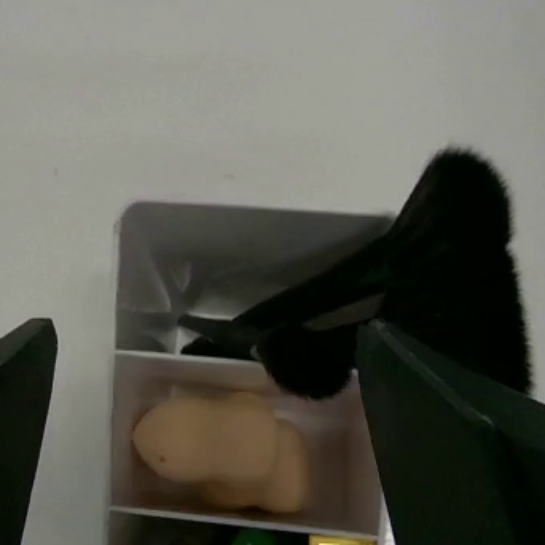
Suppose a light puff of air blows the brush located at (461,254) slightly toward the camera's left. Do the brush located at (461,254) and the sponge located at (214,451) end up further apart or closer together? closer together
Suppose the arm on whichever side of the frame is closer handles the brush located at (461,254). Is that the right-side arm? yes
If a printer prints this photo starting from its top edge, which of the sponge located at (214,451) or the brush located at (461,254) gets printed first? the brush
